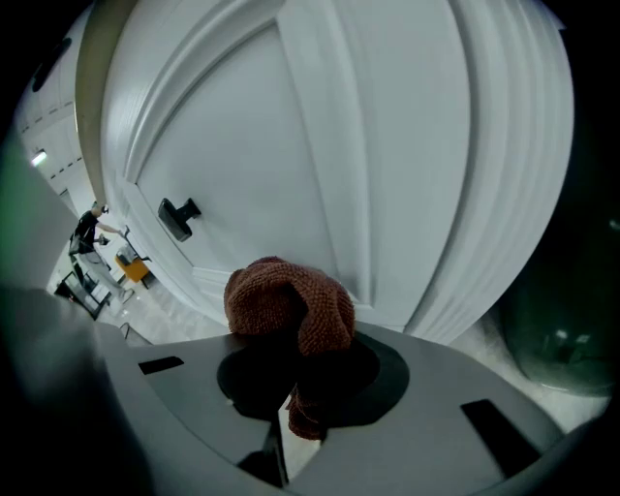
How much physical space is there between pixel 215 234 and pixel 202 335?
2.965 ft

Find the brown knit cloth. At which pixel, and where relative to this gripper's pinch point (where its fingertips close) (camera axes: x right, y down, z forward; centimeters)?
[286, 304], offset (-0.7, -2.1, -3.2)

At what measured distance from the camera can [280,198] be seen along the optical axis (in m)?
0.073

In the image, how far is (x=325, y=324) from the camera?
0.219ft

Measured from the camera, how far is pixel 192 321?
0.704 metres

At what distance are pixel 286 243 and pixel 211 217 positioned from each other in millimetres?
63

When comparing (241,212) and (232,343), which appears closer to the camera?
(232,343)

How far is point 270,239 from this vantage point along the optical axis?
9.4cm

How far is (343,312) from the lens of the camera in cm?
7.3

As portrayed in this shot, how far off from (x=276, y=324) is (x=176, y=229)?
9.3cm

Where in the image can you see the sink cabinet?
(319, 145)

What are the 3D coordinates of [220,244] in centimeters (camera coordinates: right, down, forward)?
(-8.1, -0.1, 11.5)

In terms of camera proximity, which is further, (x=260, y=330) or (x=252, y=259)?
(x=252, y=259)

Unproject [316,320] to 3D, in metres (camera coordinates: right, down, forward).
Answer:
(0.002, 0.036, 0.067)

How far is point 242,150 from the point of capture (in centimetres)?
6.1

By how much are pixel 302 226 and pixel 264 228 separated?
0.026 metres

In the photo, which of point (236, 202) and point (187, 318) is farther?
point (187, 318)

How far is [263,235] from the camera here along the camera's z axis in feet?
0.305

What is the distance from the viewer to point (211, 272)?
0.156 metres
